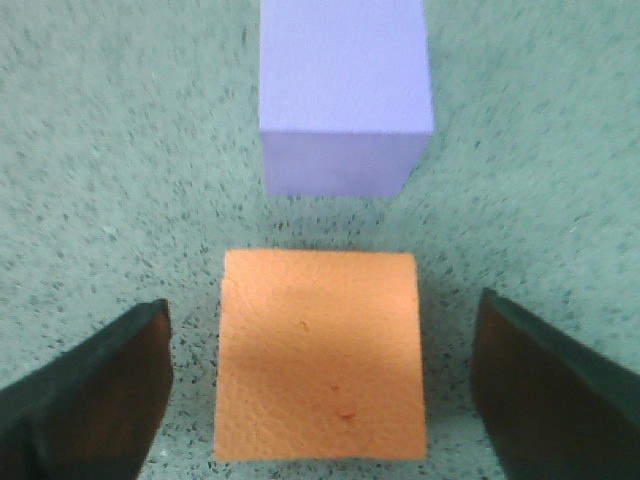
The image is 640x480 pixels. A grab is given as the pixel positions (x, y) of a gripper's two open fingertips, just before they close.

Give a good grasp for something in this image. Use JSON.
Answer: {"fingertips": [[197, 352], [429, 354]]}

